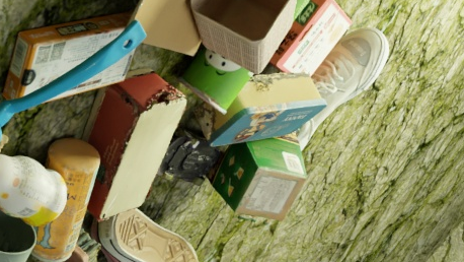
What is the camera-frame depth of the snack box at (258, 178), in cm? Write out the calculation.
Opposite edges: (210, 178), (306, 178)
Real size parallel to the image plane: about 13.3 cm
Size in pixels = 306 - 210 = 96 px
Focal length: about 930 px
Distance = focal length * real size / size in pixels = 930 * 13.3 / 96 = 128.8 cm
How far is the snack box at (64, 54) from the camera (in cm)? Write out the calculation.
Opposite edges: (4, 82), (130, 59)
Real size parallel to the image plane: about 12.8 cm
Size in pixels = sqrt((130 - 4)^2 + (82 - 59)^2) = 128 px
Distance = focal length * real size / size in pixels = 930 * 12.8 / 128 = 93.0 cm
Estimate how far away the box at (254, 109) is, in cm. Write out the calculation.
Opposite edges: (198, 119), (322, 98)
Real size parallel to the image plane: about 16.5 cm
Size in pixels = sqrt((322 - 198)^2 + (119 - 98)^2) = 126 px
Distance = focal length * real size / size in pixels = 930 * 16.5 / 126 = 121.8 cm
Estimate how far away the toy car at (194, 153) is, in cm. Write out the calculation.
Opposite edges: (168, 145), (215, 166)
Real size parallel to the image plane: about 6.7 cm
Size in pixels = sqrt((215 - 168)^2 + (166 - 145)^2) = 51 px
Distance = focal length * real size / size in pixels = 930 * 6.7 / 51 = 122.2 cm
